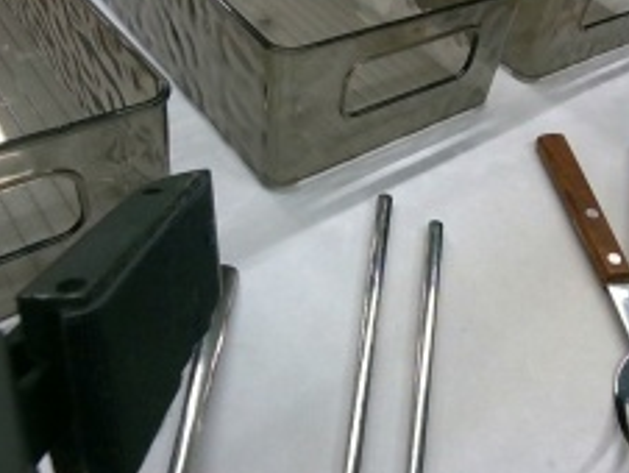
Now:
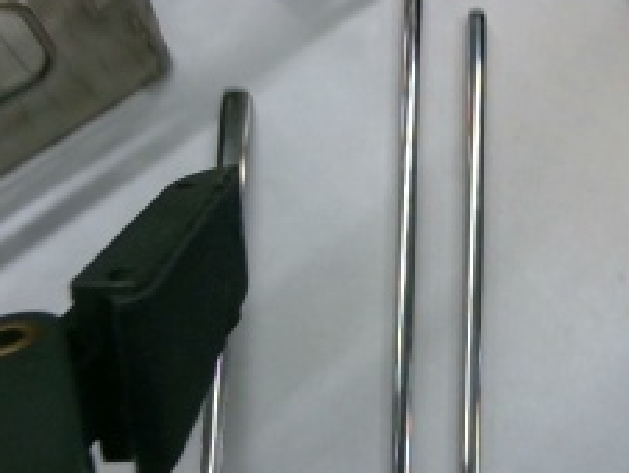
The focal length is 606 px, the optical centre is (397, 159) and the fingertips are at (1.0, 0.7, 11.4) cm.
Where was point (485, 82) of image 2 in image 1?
[439, 278]
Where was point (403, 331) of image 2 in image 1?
out of view
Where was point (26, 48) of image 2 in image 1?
[55, 212]
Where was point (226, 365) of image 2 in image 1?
out of view
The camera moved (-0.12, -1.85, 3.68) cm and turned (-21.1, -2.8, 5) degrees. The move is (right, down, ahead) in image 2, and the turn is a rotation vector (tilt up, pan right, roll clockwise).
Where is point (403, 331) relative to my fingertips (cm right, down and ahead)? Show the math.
Match in image 1: out of view, so can't triangulate
Estimated depth ~ 17.6 cm
Right of the camera = (x - centre x) * depth / focal length = (403 - 397) * 17.6 / 606 = 0.2 cm
Down from the camera = (y - centre y) * depth / focal length = (331 - 159) * 17.6 / 606 = 5.0 cm
From the fingertips = (right, down, depth) - fingertips = (0.2, 5.0, 17.6) - (1.0, 0.7, 11.4) = (-0.8, 4.3, 6.2) cm
Between the fingers? no
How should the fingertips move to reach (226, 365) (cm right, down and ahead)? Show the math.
Match in image 1: out of view, so can't triangulate
Estimated depth ~ 16.8 cm
Right of the camera = (x - centre x) * depth / focal length = (226 - 397) * 16.8 / 606 = -4.7 cm
Down from the camera = (y - centre y) * depth / focal length = (365 - 159) * 16.8 / 606 = 5.7 cm
From the fingertips = (right, down, depth) - fingertips = (-4.7, 5.7, 16.8) - (1.0, 0.7, 11.4) = (-5.7, 5.0, 5.4) cm
Between the fingers? no
